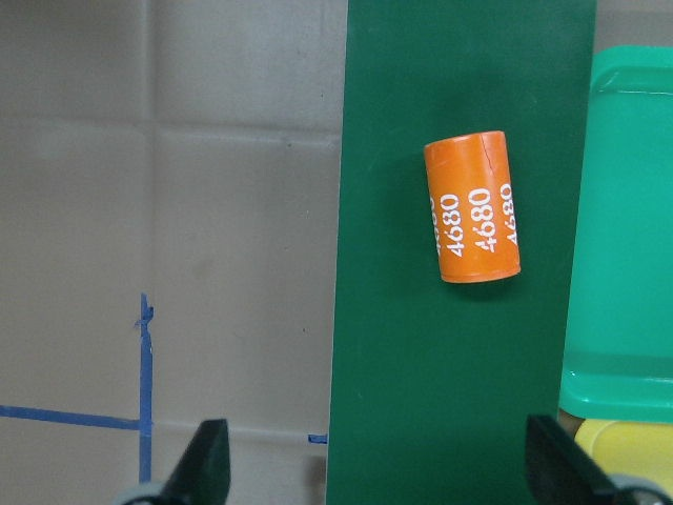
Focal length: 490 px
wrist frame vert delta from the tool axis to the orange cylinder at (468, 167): 10 cm up
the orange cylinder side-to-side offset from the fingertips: 6 cm right
